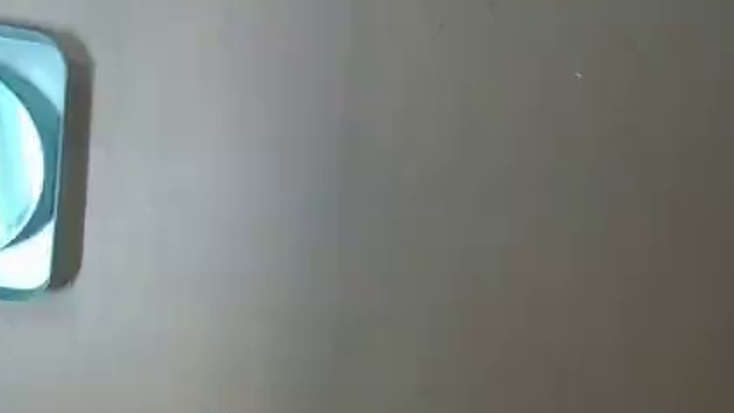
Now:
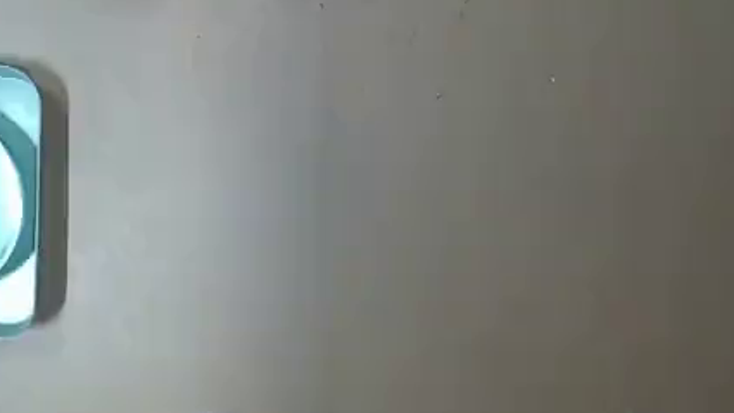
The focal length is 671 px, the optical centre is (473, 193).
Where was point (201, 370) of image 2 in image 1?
[211, 347]
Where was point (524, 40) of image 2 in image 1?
[553, 35]
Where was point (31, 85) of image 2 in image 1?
[58, 53]
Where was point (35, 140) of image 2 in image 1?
[59, 109]
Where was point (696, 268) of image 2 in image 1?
[710, 272]
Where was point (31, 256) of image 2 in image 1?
[49, 223]
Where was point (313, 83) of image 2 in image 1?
[340, 67]
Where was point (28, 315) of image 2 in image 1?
[42, 281]
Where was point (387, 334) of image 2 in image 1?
[399, 321]
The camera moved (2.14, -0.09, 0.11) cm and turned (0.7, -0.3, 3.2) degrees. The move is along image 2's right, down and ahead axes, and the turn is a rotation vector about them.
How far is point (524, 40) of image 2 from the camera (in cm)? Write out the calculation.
Same point in image 1: (553, 35)
Lens distortion: small
Corrected for the turn = (553, 35) rotated by (-0.7, 0.3, -3.2) degrees = (548, 39)
Parallax in x = 548 − 524 = 24 px
Pixels from centre = 548 − 473 = 75 px
Depth = (focal length × move right − pixels from centre × move ahead) ÷ parallax = (671 × 2.14 − 75 × 0.11) ÷ 24 = (1435.94 − 8.25) ÷ 24 = 1427.69 ÷ 24 = 59.5 cm
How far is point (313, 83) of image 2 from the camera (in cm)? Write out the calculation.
Same point in image 1: (340, 67)
Lens distortion: small
Corrected for the turn = (340, 67) rotated by (-0.7, 0.3, -3.2) degrees = (337, 83)
Parallax in x = 337 − 313 = 24 px
Pixels from centre = 337 − 473 = -136 px
Depth = (focal length × move right − pixels from centre × move ahead) ÷ parallax = (671 × 2.14 − (-136) × 0.11) ÷ 24 = (1435.94 − (-14.96)) ÷ 24 = 1450.9 ÷ 24 = 60.5 cm
